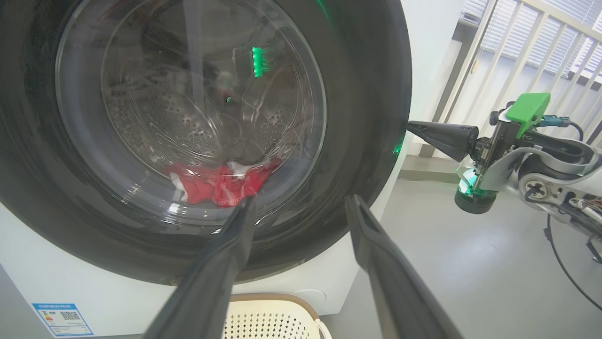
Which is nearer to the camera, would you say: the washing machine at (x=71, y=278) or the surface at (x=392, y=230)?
the washing machine at (x=71, y=278)

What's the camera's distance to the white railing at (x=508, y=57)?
about 122.3 centimeters

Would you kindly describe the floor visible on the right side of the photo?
It is a smooth, plain grey floor.

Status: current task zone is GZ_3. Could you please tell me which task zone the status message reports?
Zone GZ_3

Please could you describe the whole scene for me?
A white front-loading washing machine with a large dark round door fills much of the view, and some red and white fabric can be seen through the glass. Two dark gripper fingers reach in from the bottom, above a cream basket with holes. On the right, another robotic arm with a green part touches or nears the door's edge, with a white railing behind it.

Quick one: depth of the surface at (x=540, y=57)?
about 123.3 centimeters

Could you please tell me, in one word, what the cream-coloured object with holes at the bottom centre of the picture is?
Basket

